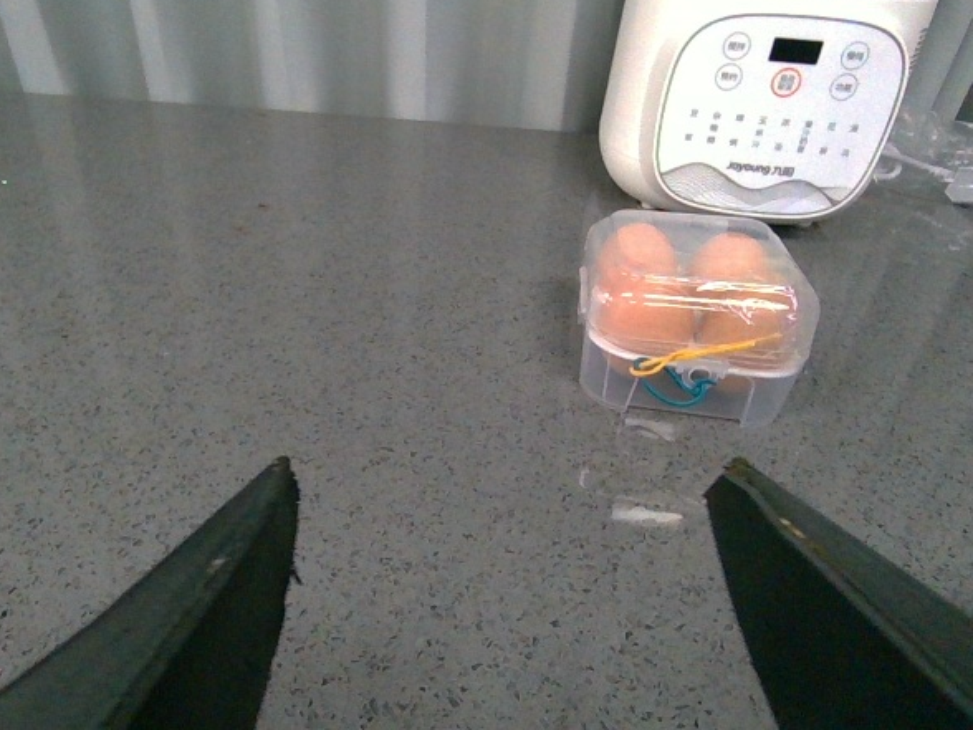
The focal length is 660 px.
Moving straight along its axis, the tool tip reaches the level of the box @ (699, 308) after 185 millimeters.
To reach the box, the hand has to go right.
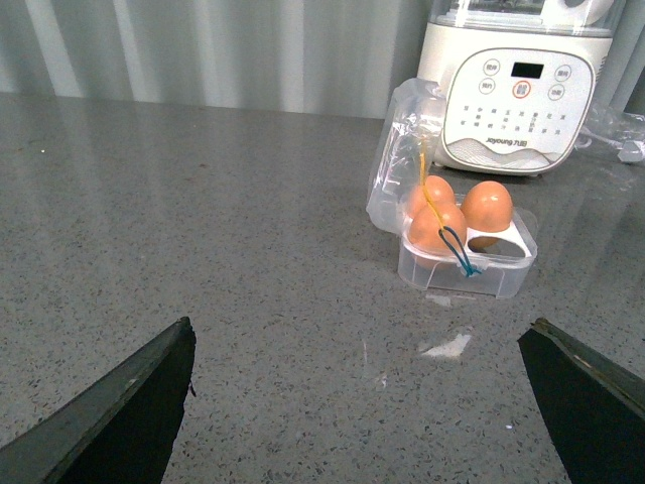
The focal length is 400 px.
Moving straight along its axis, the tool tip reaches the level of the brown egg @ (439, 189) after 233 millimeters.
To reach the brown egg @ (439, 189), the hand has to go right.
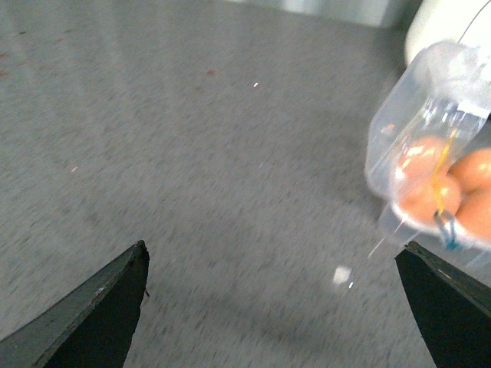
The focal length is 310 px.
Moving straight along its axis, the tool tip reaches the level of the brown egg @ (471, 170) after 155 millimeters.
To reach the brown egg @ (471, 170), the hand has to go right.
